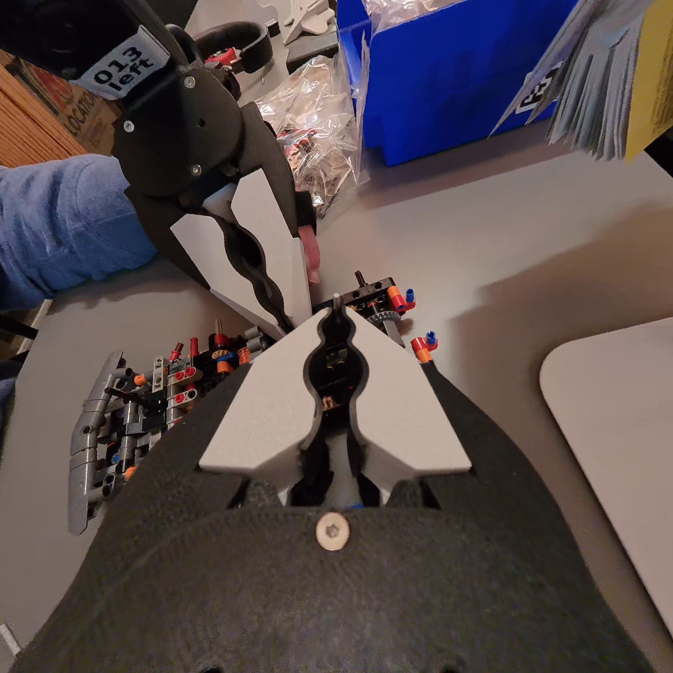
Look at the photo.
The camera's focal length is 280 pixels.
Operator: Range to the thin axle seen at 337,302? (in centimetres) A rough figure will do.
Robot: Approximately 14 cm
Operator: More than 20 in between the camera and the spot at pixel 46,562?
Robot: No
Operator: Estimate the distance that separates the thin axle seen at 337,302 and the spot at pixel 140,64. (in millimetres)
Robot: Approximately 141 mm
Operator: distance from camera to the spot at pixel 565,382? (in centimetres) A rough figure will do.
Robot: Approximately 16 cm
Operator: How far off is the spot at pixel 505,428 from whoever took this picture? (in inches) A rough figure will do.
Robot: Approximately 6 in
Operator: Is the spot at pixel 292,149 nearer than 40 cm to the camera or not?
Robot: Yes
